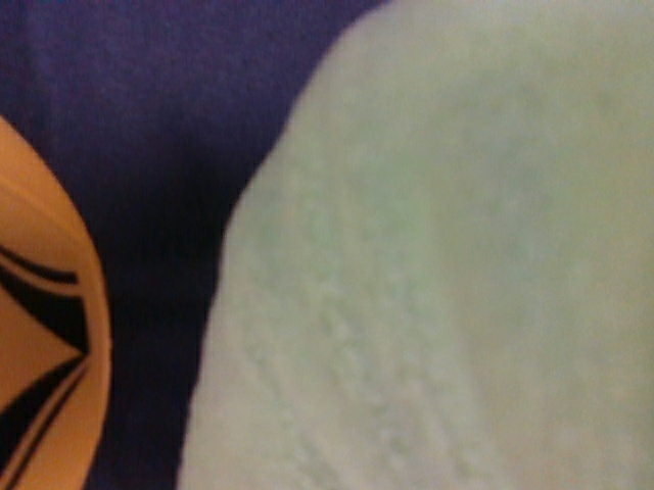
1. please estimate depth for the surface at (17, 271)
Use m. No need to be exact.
About 0.11 m
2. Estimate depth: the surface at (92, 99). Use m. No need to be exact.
About 0.19 m
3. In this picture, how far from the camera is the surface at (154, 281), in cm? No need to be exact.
About 19 cm
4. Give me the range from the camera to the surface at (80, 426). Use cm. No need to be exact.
About 12 cm
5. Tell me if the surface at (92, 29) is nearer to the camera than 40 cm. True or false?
True
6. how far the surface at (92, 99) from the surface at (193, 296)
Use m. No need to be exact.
About 0.07 m
